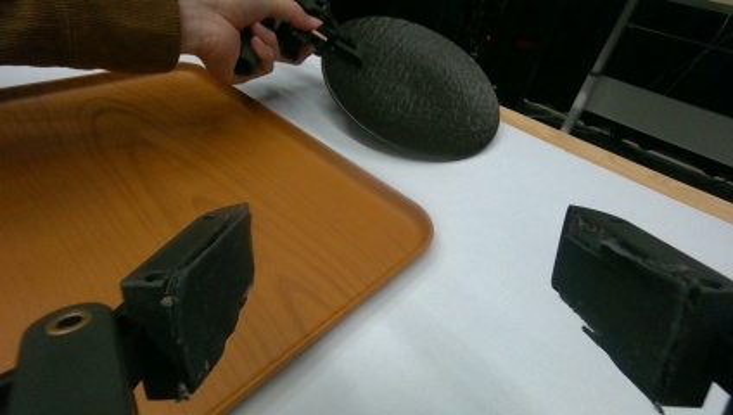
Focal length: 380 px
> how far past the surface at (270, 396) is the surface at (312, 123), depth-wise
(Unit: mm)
~216 millimetres
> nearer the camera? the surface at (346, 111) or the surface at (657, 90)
the surface at (346, 111)
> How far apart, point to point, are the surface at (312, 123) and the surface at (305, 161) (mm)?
~79 millimetres
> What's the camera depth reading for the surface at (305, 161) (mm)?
~338 millimetres
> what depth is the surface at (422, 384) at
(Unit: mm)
~199 millimetres
